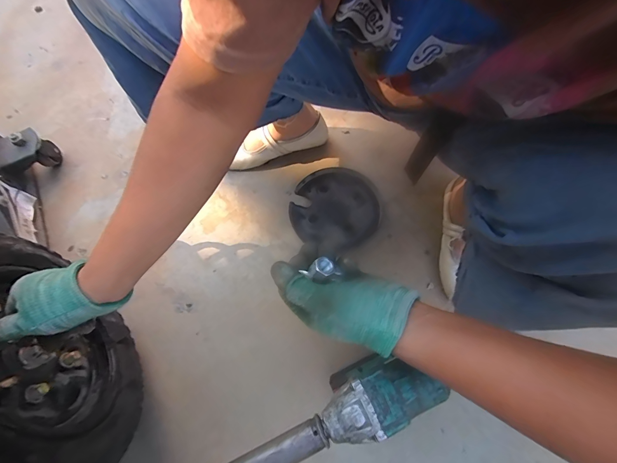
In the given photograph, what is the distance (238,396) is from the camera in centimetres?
52.9

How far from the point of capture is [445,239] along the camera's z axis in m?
0.555

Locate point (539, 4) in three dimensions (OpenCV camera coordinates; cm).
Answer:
(12.8, -12.6, 17.1)

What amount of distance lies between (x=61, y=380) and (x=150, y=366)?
163 mm

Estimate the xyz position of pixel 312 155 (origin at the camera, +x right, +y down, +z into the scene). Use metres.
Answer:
(0.009, -0.169, 0.688)

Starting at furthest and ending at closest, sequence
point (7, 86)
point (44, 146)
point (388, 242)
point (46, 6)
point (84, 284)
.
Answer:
point (46, 6), point (7, 86), point (44, 146), point (388, 242), point (84, 284)

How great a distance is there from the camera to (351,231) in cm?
60.7

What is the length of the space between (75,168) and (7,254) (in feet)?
1.399

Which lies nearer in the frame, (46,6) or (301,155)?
(301,155)

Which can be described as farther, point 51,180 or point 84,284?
point 51,180

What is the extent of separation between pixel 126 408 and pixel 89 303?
20.4 cm

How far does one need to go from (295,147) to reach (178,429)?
56.2cm

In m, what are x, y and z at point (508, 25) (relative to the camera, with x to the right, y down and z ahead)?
(0.125, -0.128, 0.192)

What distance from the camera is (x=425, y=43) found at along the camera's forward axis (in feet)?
0.764

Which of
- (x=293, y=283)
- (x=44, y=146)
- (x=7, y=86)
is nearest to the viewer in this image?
(x=293, y=283)

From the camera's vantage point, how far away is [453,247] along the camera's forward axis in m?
0.528

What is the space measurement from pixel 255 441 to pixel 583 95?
0.576 metres

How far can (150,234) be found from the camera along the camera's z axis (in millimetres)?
307

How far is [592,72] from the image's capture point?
17.2 centimetres

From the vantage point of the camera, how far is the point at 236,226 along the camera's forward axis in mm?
644

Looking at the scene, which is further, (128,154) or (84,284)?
(128,154)

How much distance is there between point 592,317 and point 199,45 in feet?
1.149

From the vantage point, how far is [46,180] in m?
0.725
